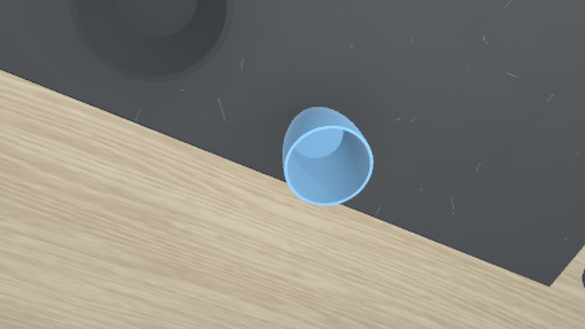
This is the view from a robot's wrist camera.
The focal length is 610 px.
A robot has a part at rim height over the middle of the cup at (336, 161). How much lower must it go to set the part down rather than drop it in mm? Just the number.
48

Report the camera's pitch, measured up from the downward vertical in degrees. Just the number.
27

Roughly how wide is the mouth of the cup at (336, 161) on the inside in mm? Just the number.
49

